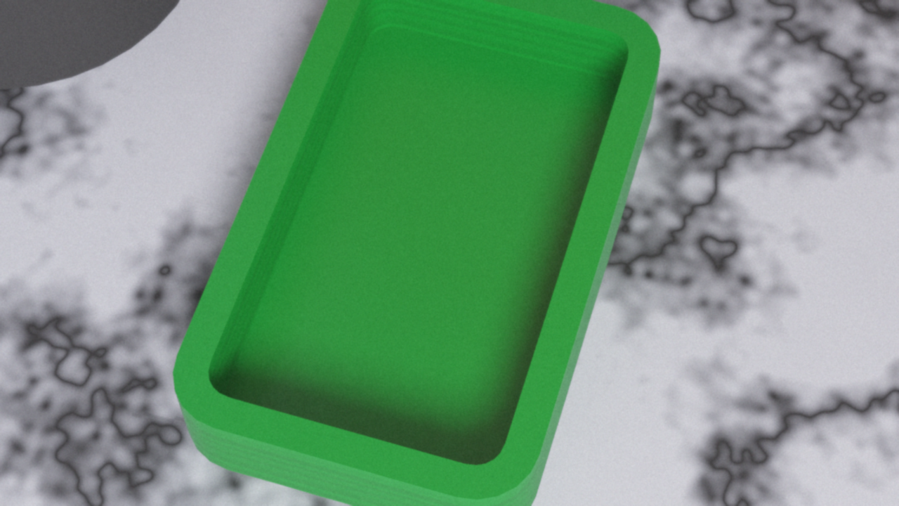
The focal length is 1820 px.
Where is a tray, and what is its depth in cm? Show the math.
Location: (421, 251)
Endpoints: (250, 185), (597, 291)
Apparent size = √((597 - 250)² + (291 - 185)²) = 363 px
Physical size ≈ 7.5 cm
Distance = focal length · physical size / apparent size = 1820 · 7.5 / 363 = 37.6 cm
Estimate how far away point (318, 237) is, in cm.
38.9
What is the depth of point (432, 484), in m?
0.34
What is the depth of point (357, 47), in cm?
40.7
